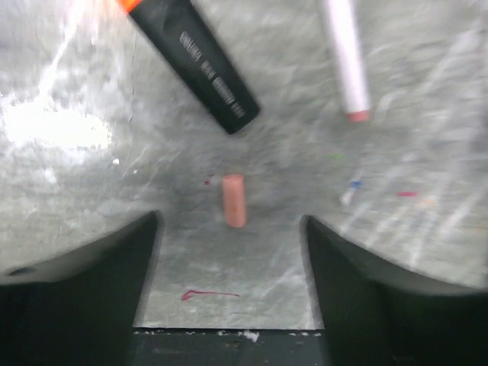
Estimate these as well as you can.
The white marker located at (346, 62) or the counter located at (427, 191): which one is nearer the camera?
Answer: Looks like the white marker.
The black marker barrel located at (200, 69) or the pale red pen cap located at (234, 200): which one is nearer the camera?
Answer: Looks like the black marker barrel.
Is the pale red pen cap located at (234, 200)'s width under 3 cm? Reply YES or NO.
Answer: YES
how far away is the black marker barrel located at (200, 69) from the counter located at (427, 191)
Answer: My estimate is 18.5 cm.
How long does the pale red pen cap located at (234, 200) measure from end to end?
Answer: Approximately 3.3 cm.
